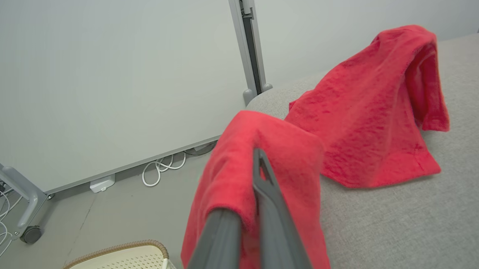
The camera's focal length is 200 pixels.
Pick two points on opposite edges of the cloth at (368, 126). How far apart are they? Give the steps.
Real size ~ 14.7 cm
Edges: (356, 54), (378, 186)
Apparent size = sqrt((378 - 356)**2 + (186 - 54)**2) = 134 px
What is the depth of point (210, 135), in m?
0.856
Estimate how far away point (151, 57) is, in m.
0.632
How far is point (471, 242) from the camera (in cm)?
16.3
